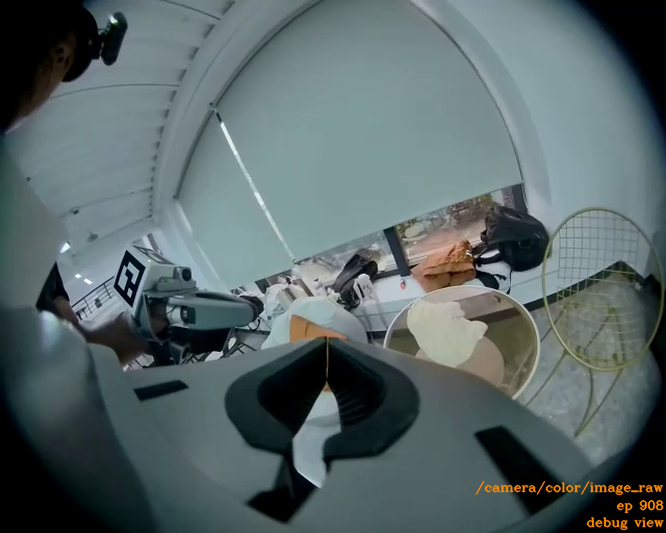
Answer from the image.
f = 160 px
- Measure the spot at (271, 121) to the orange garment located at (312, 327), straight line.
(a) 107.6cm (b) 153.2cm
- (b)
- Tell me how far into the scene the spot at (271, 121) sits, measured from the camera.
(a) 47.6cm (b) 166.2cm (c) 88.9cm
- (c)
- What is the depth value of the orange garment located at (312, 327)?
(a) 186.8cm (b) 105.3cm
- (b)
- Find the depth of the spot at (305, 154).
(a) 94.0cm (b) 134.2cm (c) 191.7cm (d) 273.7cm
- (a)
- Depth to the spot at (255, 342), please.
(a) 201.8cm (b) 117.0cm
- (a)
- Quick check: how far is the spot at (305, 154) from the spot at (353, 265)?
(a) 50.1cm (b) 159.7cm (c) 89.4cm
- (c)
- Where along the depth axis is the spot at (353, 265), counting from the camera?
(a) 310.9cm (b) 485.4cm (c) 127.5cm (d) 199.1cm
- (c)
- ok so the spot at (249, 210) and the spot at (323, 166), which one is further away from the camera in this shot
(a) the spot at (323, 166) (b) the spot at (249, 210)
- (b)
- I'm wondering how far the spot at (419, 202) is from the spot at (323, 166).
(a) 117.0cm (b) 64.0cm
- (b)
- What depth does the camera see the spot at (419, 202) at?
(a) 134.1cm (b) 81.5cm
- (b)
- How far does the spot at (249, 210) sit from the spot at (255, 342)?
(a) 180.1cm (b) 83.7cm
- (a)
